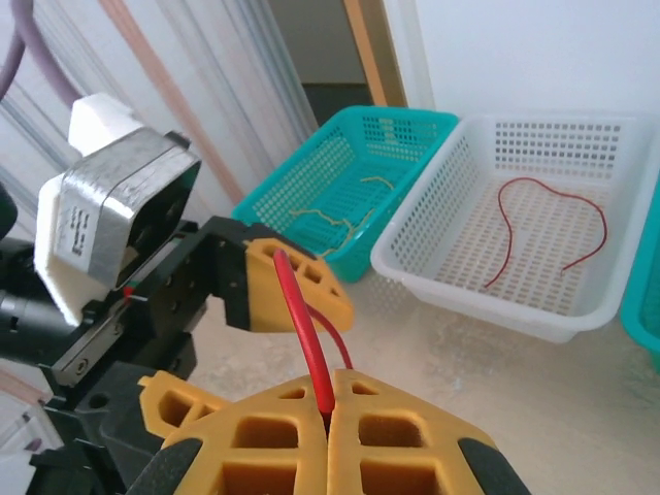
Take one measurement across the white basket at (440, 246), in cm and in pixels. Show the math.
Real size ≈ 26.9 cm
Edge pixels: (423, 174), (638, 240)
Apparent size = sqrt((638 - 423)^2 + (240 - 174)^2) = 225 px
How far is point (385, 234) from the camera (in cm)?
53.0
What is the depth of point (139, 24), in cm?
67.4
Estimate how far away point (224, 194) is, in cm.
88.2
